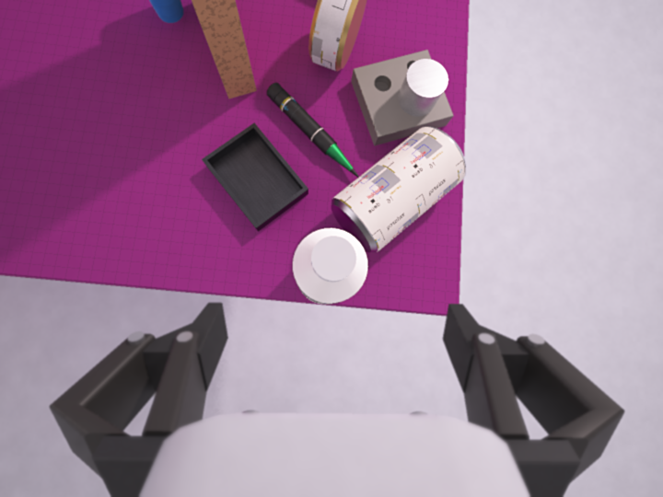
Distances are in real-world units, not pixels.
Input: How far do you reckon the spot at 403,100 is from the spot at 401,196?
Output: 11.5 cm.
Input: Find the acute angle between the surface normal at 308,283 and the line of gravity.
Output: 60 degrees.
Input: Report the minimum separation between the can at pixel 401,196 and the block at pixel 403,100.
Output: 1.2 cm.
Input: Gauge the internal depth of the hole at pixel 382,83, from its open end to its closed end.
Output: 1.1 cm.
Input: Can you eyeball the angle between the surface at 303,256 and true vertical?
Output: 30 degrees.
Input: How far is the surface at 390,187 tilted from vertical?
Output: 85 degrees.
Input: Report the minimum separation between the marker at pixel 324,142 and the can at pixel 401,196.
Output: 1.2 cm.
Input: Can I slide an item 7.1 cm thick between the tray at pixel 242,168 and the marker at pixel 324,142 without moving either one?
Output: Nope.
